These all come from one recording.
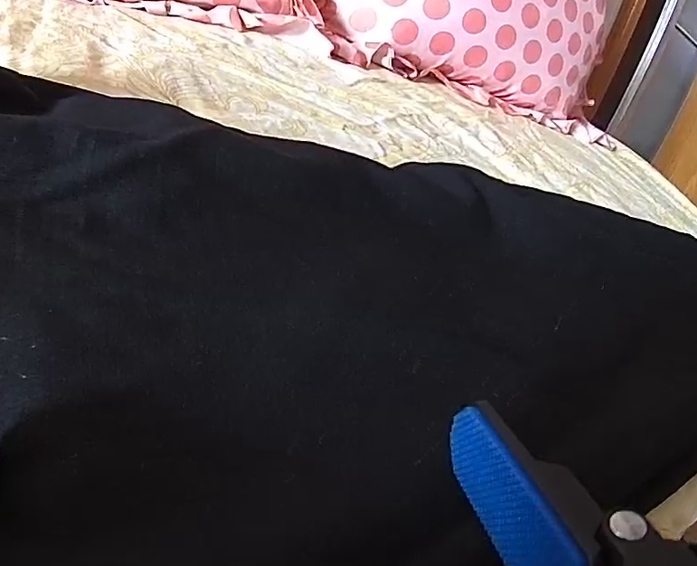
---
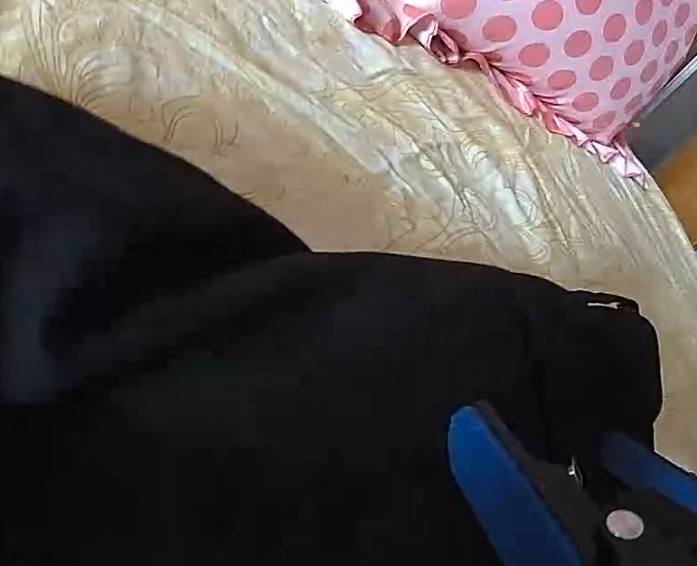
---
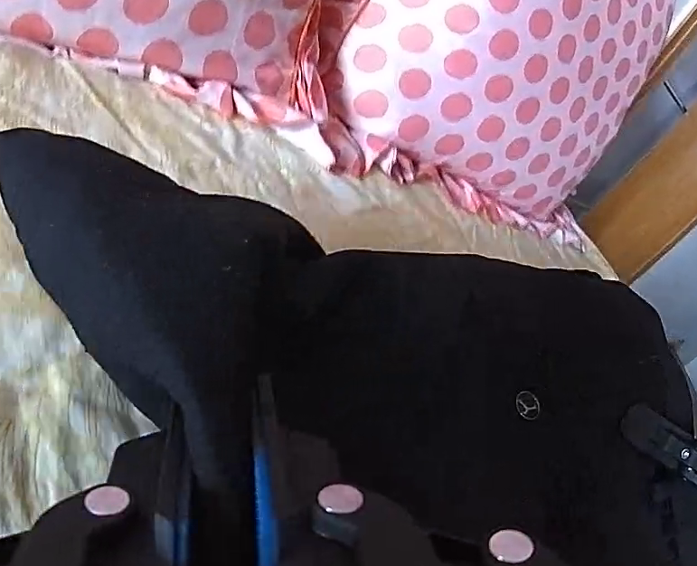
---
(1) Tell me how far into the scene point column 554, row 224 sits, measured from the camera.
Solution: Approximately 67.0 cm
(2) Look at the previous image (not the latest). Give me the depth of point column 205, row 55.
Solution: Approximately 22.2 cm
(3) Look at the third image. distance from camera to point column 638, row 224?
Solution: Approximately 172.1 cm
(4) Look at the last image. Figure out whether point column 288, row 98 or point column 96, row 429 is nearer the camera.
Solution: Point column 96, row 429
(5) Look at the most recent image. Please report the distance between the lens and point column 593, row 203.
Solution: Approximately 187.4 cm
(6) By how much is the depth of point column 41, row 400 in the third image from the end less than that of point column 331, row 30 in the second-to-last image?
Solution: 19.3 cm
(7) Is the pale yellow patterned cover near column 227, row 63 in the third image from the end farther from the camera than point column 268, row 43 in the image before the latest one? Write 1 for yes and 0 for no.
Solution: 1
